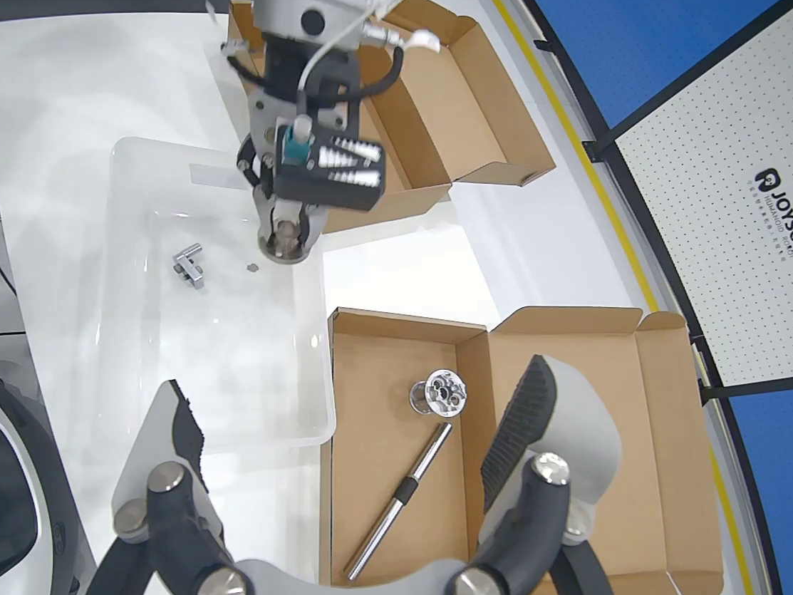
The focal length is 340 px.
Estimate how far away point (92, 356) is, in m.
0.341
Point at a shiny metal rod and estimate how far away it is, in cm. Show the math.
Location: (402, 493)
Endpoints: (348, 577), (449, 423)
Size in pixels = sqrt((449 - 348)^2 + (577 - 423)^2) = 184 px
True size ≈ 21.3 cm
Depth = focal length * true size / size in pixels = 340 * 21.3 / 184 = 39.4 cm
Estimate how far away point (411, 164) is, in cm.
53.4
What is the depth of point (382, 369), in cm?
45.7
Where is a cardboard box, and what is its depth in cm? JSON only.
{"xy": [656, 540], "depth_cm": 38.6}
